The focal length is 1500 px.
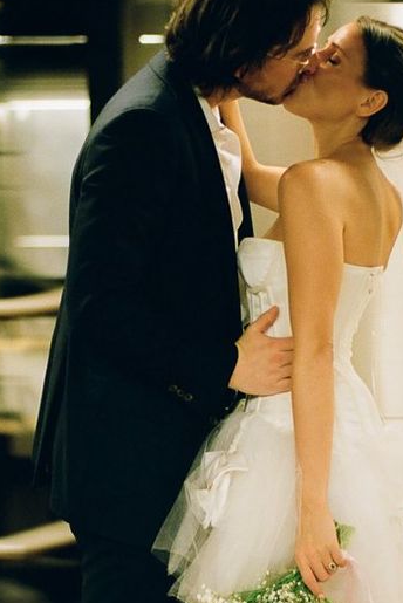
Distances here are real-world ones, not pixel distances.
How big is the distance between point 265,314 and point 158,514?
429mm

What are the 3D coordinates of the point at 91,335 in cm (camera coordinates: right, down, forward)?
(-20, 6, 269)

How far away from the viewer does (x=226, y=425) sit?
9.27 ft

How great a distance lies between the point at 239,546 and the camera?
8.81 ft

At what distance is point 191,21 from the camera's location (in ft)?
9.06

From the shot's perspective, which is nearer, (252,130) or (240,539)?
(240,539)

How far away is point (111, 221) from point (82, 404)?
13.7 inches

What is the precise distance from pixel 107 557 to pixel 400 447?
59 cm

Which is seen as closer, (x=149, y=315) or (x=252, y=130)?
(x=149, y=315)

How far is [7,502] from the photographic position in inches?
148

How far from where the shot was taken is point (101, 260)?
2.66m

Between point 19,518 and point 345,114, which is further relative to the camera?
point 19,518

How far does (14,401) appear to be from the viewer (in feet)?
12.3

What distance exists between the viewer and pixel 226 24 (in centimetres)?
273

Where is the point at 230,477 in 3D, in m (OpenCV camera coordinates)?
(0.05, 0.32, 2.72)

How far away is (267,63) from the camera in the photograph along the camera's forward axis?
109 inches

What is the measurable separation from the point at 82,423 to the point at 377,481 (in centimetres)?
55

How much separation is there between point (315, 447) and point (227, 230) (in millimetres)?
443

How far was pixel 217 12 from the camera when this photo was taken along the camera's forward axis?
2.73 metres

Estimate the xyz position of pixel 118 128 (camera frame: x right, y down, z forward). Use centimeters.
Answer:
(-15, -31, 268)

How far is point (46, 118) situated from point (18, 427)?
2.53 feet
